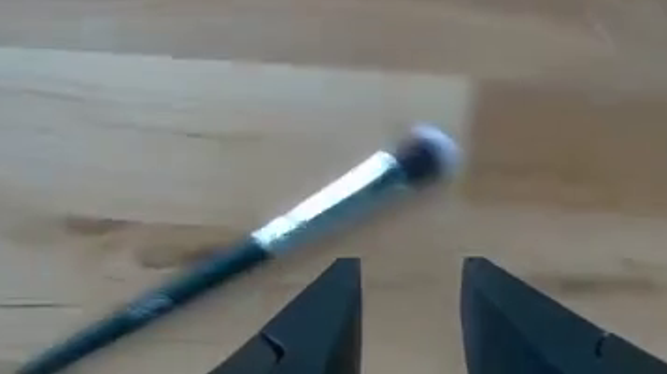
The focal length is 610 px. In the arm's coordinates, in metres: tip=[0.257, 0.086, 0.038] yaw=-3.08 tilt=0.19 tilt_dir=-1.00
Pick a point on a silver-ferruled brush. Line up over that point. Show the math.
Silver-ferruled brush: at (243, 255)
Spot straight below the gripper: (421, 208)
Error right in the picture ≈ -0.049 m
Error up in the picture ≈ -0.014 m
Picture right, in the arm's axes = (cos(yaw), sin(yaw)) = (cos(-3.08), sin(-3.08)) = (-0.998, -0.062)
Picture up, in the arm's axes = (-sin(yaw), cos(yaw)) = (0.062, -0.998)
Move = error right × picture right + error up × picture up = -0.049 × (-0.998, -0.062) + (-0.014) × (0.062, -0.998) = (0.048, 0.017) m
New position = tip + move = (0.257, 0.086) + (0.048, 0.017) = (0.305, 0.103) m
Length of the move = √(0.048² + 0.017²) = 0.051 m
Lined up before moving (within 0.02 m)? 0.051 ≥ 0.02, so no
